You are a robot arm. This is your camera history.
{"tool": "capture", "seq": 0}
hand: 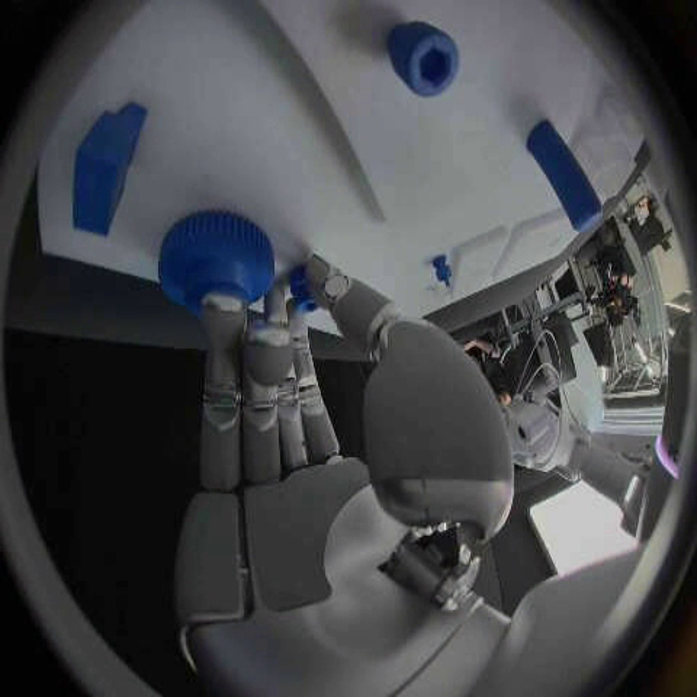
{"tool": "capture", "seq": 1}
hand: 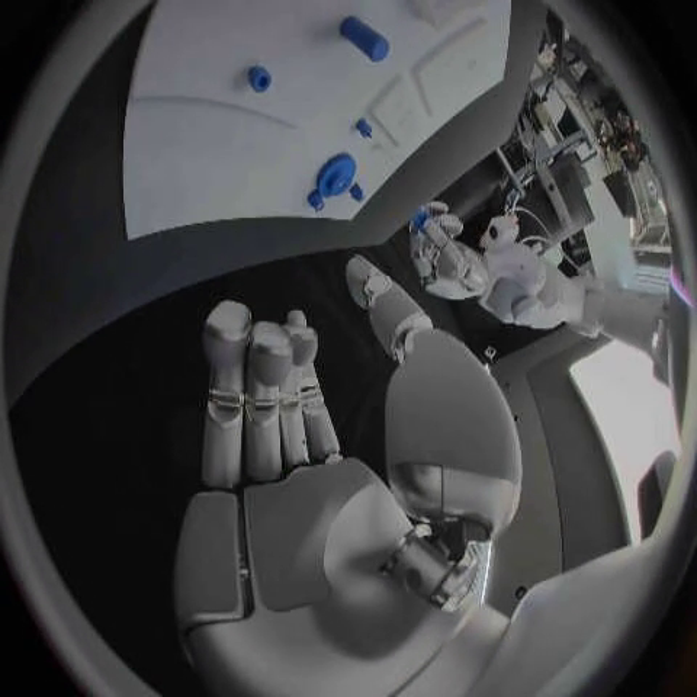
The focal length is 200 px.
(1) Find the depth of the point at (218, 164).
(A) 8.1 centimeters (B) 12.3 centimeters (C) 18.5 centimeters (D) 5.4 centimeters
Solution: B
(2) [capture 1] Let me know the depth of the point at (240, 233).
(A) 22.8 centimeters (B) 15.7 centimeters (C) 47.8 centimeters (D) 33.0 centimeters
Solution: A
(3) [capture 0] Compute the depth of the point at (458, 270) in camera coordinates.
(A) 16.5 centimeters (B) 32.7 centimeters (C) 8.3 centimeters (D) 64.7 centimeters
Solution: A
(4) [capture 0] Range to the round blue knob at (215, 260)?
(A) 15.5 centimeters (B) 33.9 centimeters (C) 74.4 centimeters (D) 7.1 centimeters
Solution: D
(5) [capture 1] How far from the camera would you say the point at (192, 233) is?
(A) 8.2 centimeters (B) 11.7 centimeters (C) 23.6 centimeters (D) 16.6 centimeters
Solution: D
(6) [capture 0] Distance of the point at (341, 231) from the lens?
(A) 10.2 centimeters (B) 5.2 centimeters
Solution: A
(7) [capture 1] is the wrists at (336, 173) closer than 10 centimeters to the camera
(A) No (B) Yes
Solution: A
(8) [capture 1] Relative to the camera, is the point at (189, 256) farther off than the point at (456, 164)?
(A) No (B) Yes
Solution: A
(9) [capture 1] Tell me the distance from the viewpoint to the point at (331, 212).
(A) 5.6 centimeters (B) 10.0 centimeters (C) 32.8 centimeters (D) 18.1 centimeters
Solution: C
